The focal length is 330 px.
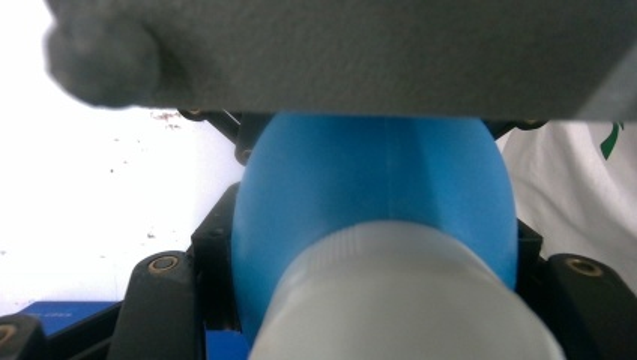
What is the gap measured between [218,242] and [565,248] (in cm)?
43.0

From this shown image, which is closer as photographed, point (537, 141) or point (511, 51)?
point (511, 51)

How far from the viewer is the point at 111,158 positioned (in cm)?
32.5

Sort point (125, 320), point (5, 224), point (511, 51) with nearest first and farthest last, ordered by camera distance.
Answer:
point (511, 51), point (125, 320), point (5, 224)

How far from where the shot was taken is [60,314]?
0.326 metres

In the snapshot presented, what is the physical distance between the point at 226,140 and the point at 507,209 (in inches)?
11.07

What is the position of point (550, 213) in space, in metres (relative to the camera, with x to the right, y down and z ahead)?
(0.271, 0.039, 0.378)

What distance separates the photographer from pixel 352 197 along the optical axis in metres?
0.074

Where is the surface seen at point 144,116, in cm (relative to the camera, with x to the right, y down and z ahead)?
(-17.1, -6.3, 31.9)

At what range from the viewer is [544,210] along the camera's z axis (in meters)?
0.382

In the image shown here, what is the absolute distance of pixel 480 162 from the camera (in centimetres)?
8.4

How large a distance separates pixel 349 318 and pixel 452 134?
54mm

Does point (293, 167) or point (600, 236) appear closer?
point (293, 167)

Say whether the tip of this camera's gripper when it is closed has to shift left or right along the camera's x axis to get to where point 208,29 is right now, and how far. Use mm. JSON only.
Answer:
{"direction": "left", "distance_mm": 23}

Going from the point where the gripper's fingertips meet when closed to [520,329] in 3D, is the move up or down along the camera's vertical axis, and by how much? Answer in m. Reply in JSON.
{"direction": "down", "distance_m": 0.016}

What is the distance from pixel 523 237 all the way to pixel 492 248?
20 millimetres

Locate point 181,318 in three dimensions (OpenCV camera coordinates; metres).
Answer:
(-0.028, 0.028, 0.066)

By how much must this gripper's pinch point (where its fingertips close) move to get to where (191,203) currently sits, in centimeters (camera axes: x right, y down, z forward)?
(-14.0, 1.6, 22.2)

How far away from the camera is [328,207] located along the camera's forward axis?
0.074 m

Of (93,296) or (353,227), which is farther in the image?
(93,296)

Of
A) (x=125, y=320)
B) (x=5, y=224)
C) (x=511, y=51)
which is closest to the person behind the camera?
(x=511, y=51)

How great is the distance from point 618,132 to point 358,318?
0.424 m

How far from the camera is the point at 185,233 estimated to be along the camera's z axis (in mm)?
340

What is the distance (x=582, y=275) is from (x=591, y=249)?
0.370 metres

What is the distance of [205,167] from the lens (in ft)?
1.080

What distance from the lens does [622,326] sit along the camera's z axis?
0.205 ft

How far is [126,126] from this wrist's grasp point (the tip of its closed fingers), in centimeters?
29.3
